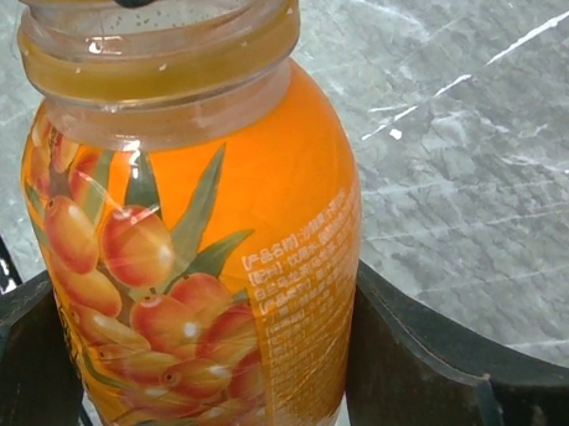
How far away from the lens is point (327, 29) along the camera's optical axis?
0.364 meters

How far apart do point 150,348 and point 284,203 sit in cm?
3.0

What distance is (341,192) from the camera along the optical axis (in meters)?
0.087

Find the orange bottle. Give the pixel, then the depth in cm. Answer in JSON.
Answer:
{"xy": [198, 308], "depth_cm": 7.6}

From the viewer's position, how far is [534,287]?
0.334 metres

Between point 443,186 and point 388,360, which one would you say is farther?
point 443,186

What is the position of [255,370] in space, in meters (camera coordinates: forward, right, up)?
(0.088, -0.005, -0.025)

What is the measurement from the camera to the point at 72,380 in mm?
119

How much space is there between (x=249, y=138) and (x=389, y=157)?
0.931 ft

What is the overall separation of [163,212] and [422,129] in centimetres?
30.3

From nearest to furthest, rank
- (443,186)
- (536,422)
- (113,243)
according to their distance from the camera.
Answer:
(536,422)
(113,243)
(443,186)

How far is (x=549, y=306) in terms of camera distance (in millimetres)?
332

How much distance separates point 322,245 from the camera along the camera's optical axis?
8.4 cm

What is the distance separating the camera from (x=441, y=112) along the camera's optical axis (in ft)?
1.157

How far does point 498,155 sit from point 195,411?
30.5cm

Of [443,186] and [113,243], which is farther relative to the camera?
[443,186]

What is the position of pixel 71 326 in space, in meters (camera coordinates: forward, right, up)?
(0.087, -0.035, -0.019)

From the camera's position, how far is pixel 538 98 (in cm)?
35.4
